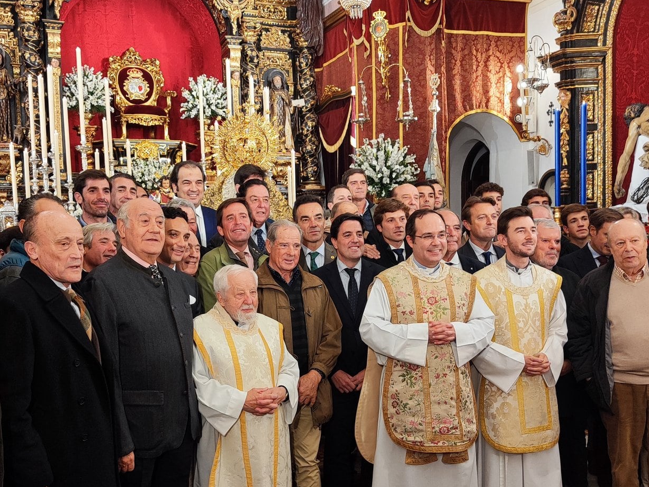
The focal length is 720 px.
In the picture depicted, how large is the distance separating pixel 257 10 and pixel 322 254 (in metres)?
7.42

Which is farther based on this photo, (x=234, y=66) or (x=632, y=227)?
(x=234, y=66)

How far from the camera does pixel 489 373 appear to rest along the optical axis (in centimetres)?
381

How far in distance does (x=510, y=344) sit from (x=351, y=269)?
1069 mm

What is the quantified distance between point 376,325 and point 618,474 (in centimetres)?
171

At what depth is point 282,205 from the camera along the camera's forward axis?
28.7 ft

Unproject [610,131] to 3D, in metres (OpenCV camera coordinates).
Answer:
(2.77, -1.08, 7.18)

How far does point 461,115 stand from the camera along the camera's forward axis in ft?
32.7

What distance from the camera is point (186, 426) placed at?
3234 mm

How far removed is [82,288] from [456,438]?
1965mm

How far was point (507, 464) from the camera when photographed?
152 inches

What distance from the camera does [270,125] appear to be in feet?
30.5

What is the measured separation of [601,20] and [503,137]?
3374 mm

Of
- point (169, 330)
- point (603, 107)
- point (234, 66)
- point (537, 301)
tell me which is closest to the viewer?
point (169, 330)

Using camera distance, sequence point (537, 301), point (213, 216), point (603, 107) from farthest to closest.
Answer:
1. point (603, 107)
2. point (213, 216)
3. point (537, 301)

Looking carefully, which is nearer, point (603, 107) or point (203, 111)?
point (603, 107)

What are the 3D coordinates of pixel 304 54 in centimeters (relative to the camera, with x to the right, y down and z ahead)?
(-32, -294, 1144)

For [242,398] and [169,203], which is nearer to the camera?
[242,398]

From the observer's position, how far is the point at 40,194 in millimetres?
4205

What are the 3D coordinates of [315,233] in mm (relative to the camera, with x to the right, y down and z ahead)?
(-63, -64, 4705)

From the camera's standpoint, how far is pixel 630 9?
7268mm

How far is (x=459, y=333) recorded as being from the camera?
3636 mm

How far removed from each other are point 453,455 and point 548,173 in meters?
6.53
